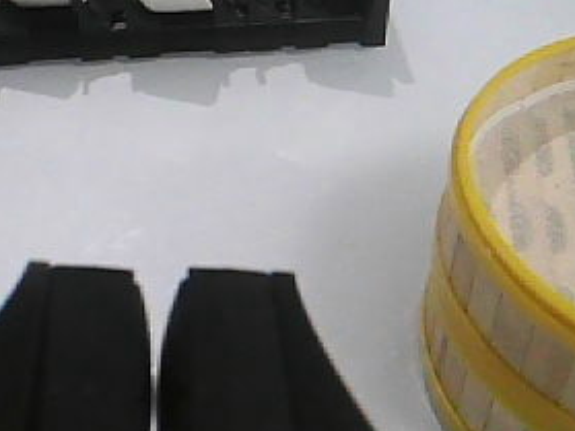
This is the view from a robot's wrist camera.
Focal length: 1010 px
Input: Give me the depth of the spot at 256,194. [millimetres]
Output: 614
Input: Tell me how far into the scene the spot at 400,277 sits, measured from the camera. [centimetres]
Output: 57.4
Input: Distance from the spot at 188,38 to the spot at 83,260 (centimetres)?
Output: 19.8
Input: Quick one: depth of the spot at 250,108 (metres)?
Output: 0.671
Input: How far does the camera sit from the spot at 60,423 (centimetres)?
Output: 8.8
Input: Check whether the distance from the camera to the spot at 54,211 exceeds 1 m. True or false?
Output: false
